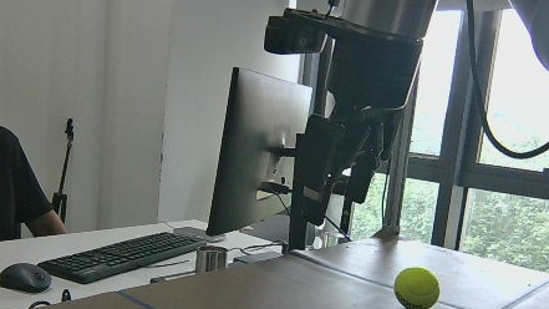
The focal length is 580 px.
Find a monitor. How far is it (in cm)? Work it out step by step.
Pixel: (268, 109)
Edges: (248, 224), (273, 77)
Size in the image = sqrt((273 - 248)^2 + (224 - 77)^2) = 149 px
Actual size ≈ 31.4 cm
Depth = focal length * actual size / size in the image = 580 * 31.4 / 149 = 122.2 cm
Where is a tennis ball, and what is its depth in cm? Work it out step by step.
Pixel: (415, 283)
Edges: (394, 289), (438, 289)
Size in the image = 438 - 394 = 44 px
Actual size ≈ 6.5 cm
Depth = focal length * actual size / size in the image = 580 * 6.5 / 44 = 85.7 cm
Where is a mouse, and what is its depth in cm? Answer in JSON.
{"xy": [25, 277], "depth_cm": 110.4}
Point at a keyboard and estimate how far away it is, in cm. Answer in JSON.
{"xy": [102, 262], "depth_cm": 126.3}
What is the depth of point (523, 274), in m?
1.17
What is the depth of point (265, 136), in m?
1.22
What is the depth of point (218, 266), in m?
1.04
